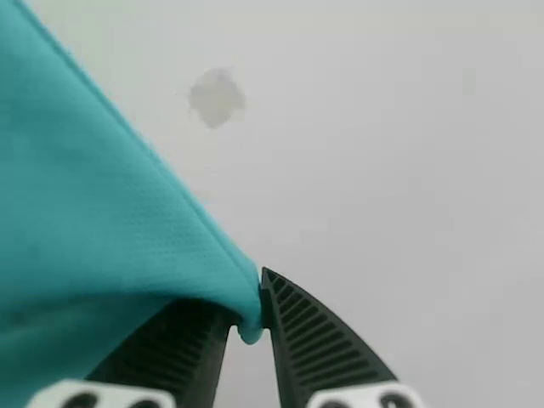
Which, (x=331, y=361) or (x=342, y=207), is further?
(x=342, y=207)

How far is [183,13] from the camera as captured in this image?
448mm

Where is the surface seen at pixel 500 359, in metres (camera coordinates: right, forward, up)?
(0.272, 0.476, -0.193)

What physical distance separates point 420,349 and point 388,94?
31.8 centimetres

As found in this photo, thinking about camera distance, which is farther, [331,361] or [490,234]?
[490,234]

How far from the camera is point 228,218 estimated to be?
0.507 metres

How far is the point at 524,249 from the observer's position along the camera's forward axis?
457mm

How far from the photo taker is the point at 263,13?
46.2 cm

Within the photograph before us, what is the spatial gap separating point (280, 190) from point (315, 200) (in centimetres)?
4.8

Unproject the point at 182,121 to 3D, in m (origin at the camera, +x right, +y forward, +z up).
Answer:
(-0.124, 0.486, 0.106)

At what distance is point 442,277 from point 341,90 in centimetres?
26.1

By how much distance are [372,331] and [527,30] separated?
15.58 inches

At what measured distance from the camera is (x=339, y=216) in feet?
1.584

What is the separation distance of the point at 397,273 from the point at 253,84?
0.297m

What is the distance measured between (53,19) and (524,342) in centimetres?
67.1

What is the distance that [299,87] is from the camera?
48.7 cm

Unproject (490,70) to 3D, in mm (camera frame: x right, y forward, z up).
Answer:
(244, 445, 156)

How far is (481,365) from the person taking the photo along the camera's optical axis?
1.568 ft

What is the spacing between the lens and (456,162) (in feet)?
1.507

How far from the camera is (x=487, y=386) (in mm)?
480

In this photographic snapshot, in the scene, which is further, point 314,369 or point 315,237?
point 315,237
